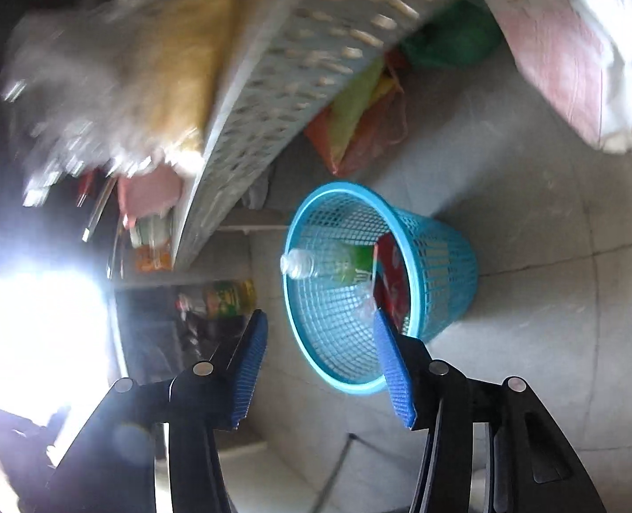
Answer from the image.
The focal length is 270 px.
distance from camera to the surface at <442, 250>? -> Roughly 0.259 m
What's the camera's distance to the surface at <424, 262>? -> Roughly 0.217 m
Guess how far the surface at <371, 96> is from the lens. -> Roughly 0.356 m
